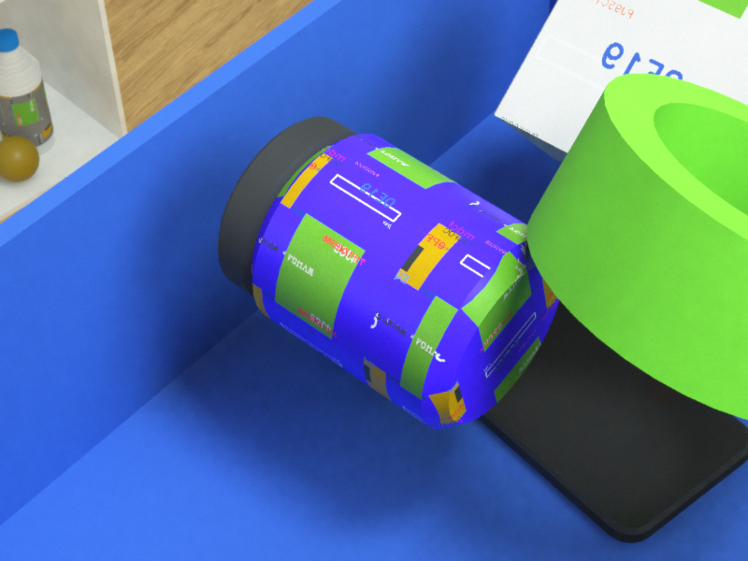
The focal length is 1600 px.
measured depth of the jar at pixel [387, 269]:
47.8 centimetres.
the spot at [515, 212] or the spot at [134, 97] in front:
The spot at [515, 212].
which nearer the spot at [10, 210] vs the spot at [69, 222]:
The spot at [69, 222].
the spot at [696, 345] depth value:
43.0 centimetres.
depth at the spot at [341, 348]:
49.4 centimetres.
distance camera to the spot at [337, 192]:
49.2 centimetres.
